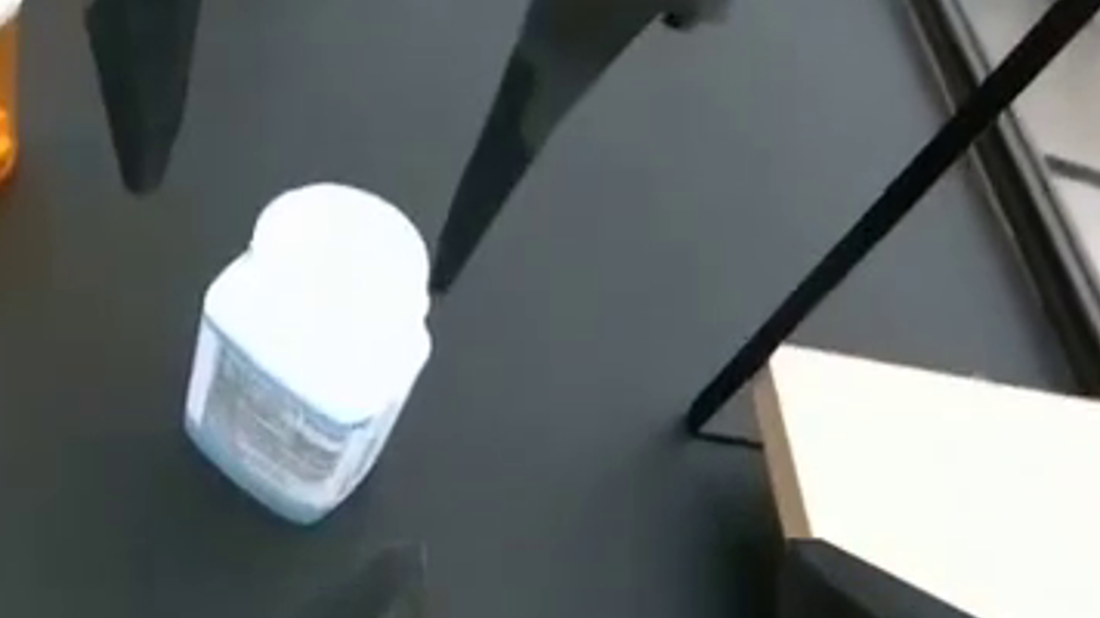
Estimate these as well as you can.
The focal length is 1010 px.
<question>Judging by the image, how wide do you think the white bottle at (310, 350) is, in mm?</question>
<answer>53 mm or so.</answer>
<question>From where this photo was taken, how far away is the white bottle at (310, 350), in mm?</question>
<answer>223 mm or so.</answer>
